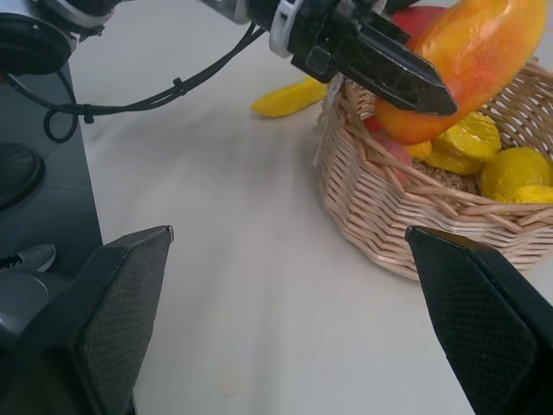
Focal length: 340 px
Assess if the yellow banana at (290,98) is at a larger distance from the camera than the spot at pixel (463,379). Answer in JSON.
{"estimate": true}
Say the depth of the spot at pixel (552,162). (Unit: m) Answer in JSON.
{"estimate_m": 0.282}
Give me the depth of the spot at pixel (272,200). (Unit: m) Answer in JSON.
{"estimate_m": 0.327}
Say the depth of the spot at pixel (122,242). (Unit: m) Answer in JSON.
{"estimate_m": 0.079}
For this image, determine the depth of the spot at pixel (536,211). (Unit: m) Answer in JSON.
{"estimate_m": 0.202}
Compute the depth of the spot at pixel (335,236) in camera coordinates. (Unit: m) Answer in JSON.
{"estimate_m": 0.300}
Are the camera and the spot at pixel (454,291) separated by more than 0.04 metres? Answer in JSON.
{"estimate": true}
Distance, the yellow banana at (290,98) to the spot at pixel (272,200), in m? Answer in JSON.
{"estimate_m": 0.131}
